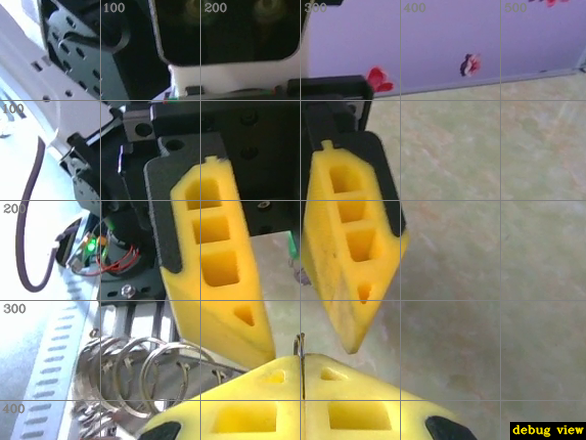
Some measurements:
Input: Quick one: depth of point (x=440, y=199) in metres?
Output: Approximately 0.487 metres
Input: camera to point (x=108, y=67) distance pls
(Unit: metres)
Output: Approximately 0.219 metres
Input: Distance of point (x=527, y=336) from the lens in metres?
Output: Approximately 0.364 metres
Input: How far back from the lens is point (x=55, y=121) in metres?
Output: Approximately 0.339 metres
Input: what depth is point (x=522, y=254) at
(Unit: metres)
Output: Approximately 0.424 metres
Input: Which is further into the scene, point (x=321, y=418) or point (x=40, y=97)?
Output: Point (x=40, y=97)
